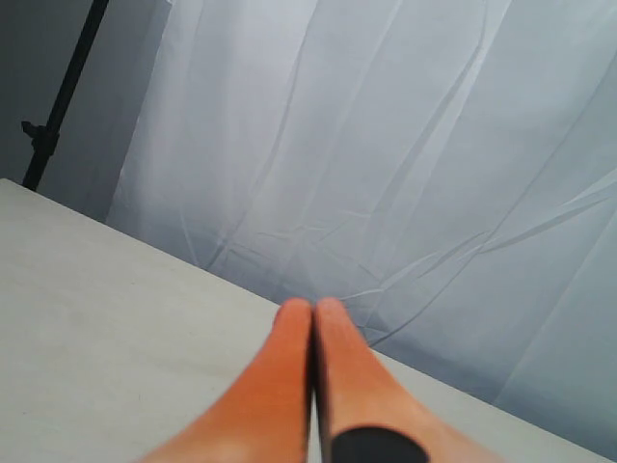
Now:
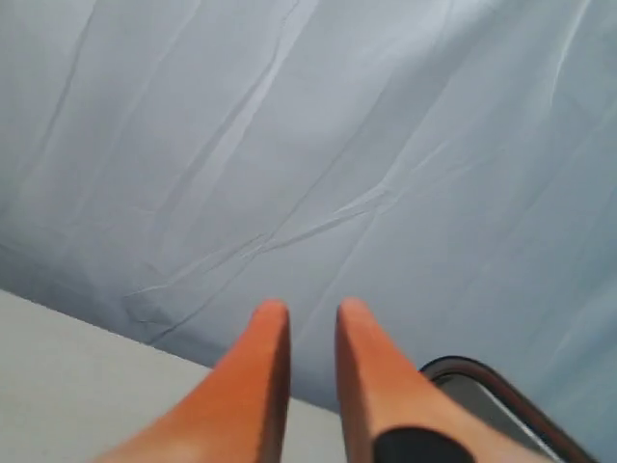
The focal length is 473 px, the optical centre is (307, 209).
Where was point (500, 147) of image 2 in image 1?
out of view
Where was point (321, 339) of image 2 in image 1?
[556, 354]
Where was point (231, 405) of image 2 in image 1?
on the gripper
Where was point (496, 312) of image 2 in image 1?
out of view
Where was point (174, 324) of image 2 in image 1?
[390, 330]
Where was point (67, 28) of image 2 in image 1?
[290, 49]
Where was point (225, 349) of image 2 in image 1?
[444, 361]
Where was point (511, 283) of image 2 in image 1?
out of view
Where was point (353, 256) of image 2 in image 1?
[591, 254]
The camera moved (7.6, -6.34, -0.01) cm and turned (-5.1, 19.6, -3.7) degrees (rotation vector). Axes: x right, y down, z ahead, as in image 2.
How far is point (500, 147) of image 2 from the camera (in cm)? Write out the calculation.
Same point in image 1: out of view, so can't triangulate
Estimated depth: about 79.2 cm
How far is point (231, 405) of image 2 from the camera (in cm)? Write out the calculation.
Same point in image 1: it moves with the camera, so can't triangulate
Estimated depth: about 7.2 cm
